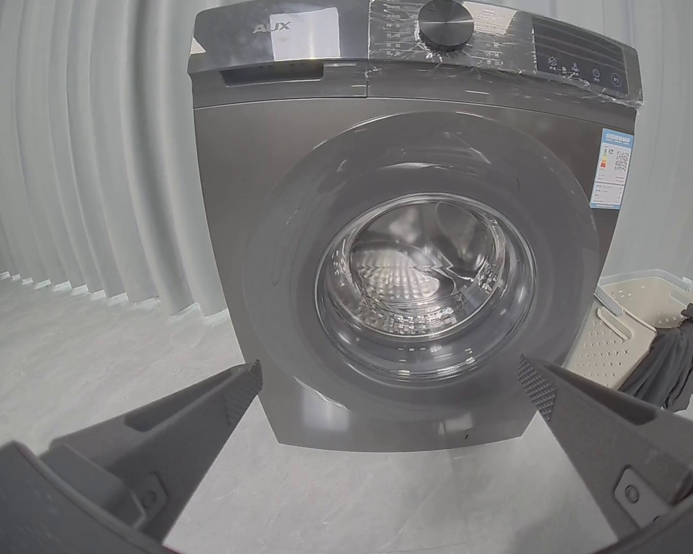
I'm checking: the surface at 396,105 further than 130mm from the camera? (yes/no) yes
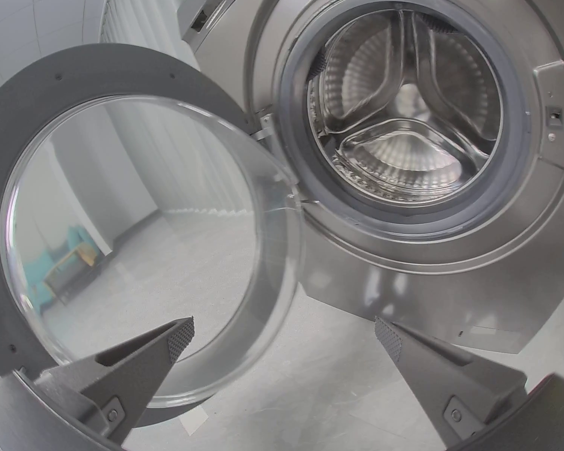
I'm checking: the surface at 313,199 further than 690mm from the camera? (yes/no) no
